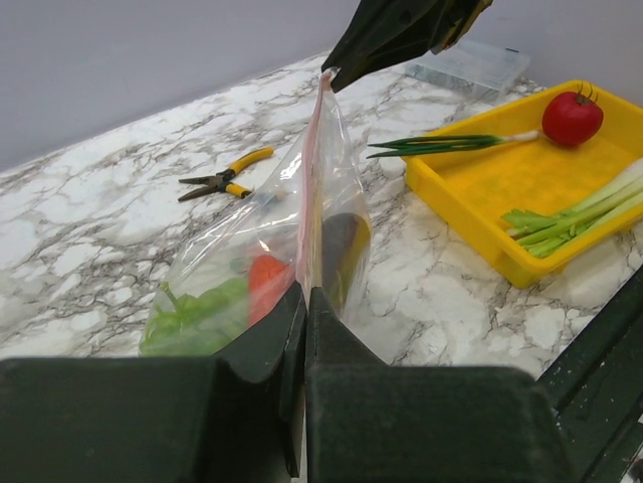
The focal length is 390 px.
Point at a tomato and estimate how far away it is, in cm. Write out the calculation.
Pixel: (572, 118)
Opposite edges: (551, 100), (589, 138)
Size in pixels = √((589 − 551)² + (138 − 100)²) = 54 px
Physical size ≈ 8.0 cm
Distance from the camera = focal length × physical size ÷ size in pixels = 390 × 8.0 ÷ 54 = 57.8 cm
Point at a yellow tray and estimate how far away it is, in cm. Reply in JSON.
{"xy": [472, 231], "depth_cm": 46.7}
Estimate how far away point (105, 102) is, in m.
0.654
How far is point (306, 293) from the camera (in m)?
0.132
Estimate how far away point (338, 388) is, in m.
0.031
